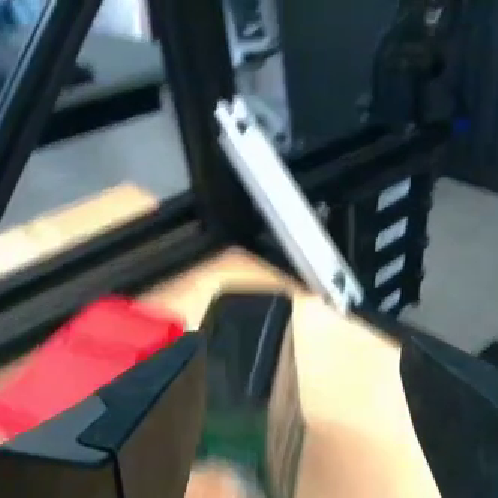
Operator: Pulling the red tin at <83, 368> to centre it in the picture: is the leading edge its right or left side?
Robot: Right
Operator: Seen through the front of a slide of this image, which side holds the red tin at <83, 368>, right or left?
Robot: Left
